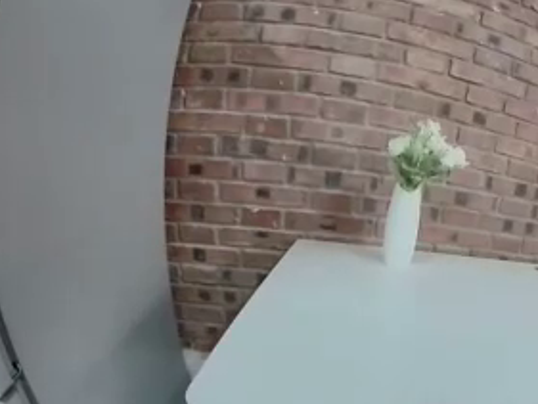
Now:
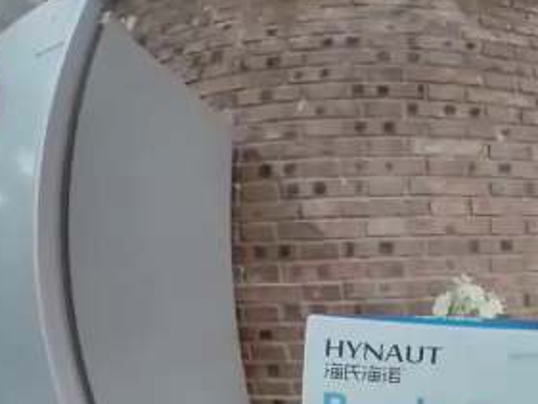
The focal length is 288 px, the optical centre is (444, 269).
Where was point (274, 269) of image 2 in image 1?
[219, 94]
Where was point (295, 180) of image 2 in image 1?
[263, 3]
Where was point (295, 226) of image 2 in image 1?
[252, 50]
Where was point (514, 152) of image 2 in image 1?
[507, 27]
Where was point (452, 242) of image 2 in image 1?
[422, 98]
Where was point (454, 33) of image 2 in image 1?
out of view
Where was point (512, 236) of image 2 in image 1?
[487, 110]
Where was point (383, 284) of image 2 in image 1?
[337, 128]
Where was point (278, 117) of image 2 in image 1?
out of view
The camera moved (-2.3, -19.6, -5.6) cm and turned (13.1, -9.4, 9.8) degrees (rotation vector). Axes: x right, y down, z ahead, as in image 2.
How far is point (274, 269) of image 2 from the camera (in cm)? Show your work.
Same point in image 1: (219, 94)
Lens distortion: too large to triangulate
Depth ≈ 76.4 cm
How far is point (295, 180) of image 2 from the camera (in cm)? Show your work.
Same point in image 1: (263, 3)
Lens distortion: too large to triangulate
Depth ≈ 75.7 cm
